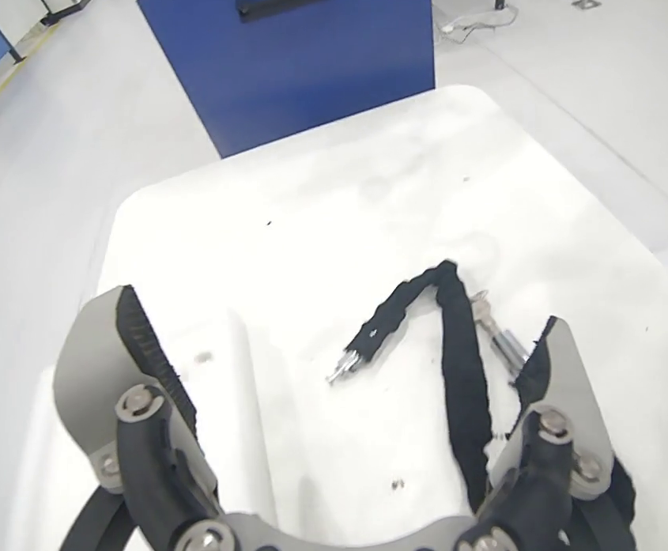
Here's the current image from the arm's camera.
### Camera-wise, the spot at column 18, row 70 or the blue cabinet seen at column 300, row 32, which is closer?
The blue cabinet seen at column 300, row 32, it seems.

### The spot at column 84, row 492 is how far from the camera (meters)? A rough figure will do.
Roughly 0.29 m from the viewpoint.

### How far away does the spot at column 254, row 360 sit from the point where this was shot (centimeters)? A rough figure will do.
It's 37 cm away.

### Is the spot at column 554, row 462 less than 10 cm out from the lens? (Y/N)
Y.

